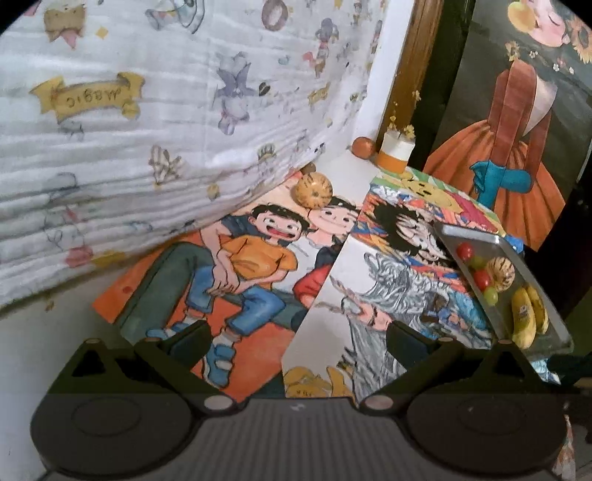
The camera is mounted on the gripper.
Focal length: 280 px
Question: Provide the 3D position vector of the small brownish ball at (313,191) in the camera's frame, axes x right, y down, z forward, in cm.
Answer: 2.0, -9.0, 36.8

